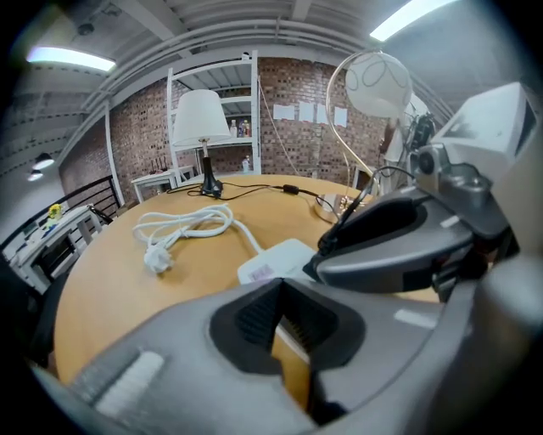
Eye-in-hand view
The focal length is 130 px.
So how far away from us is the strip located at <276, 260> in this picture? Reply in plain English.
14.1 cm.
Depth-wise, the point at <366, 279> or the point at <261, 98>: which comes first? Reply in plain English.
The point at <366, 279> is closer to the camera.
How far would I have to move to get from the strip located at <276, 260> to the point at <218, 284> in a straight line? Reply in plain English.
They're about 7.5 cm apart.
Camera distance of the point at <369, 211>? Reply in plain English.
I'd estimate 9.5 cm.
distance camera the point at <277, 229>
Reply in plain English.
Estimated at 23.6 cm.
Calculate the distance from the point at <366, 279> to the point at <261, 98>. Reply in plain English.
Approximately 201.7 cm.
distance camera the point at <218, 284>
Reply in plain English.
Its depth is about 13.3 cm.
